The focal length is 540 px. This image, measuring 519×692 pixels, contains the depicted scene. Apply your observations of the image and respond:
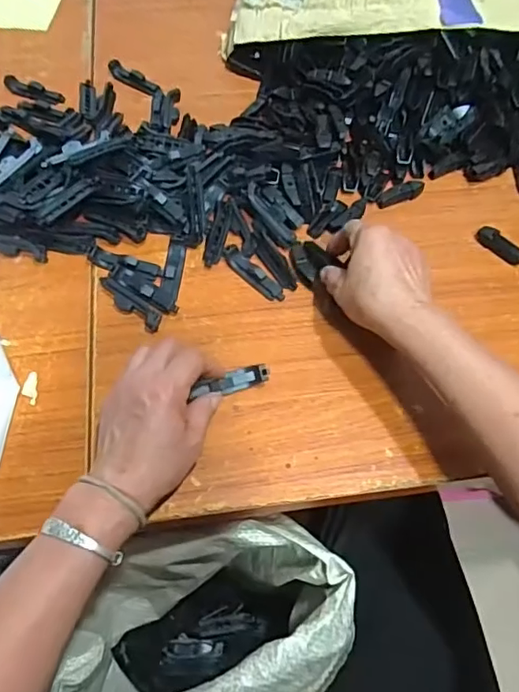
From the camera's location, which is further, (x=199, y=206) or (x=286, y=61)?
(x=286, y=61)

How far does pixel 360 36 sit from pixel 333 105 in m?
0.08

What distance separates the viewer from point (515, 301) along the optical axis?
52.1 cm

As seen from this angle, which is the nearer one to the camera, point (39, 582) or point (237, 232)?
point (39, 582)

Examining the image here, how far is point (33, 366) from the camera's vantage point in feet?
1.56

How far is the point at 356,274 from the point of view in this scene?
1.396 ft

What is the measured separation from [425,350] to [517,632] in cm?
51.7

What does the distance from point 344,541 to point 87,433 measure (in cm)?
28.5

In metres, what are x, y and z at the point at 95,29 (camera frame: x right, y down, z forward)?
(-0.218, -0.422, 0.716)

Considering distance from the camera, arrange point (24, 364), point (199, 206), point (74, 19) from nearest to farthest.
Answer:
point (24, 364) < point (199, 206) < point (74, 19)

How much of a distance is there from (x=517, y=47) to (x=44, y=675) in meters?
0.79

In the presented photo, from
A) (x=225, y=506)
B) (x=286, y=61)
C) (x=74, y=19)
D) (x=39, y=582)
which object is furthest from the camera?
(x=74, y=19)

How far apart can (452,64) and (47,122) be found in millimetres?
460

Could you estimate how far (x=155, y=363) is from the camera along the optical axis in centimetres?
41.8

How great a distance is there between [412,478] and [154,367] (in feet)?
0.74

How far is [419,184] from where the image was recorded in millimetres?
576

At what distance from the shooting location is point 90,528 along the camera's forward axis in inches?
13.92

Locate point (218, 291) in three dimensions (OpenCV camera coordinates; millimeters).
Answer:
(-39, -53, 520)

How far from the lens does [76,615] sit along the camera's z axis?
0.34 m

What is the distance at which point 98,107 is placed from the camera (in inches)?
24.69

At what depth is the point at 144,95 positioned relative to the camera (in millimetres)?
651

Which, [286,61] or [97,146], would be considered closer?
[97,146]

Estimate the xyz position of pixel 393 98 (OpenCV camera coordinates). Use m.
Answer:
(0.153, -0.282, 0.612)
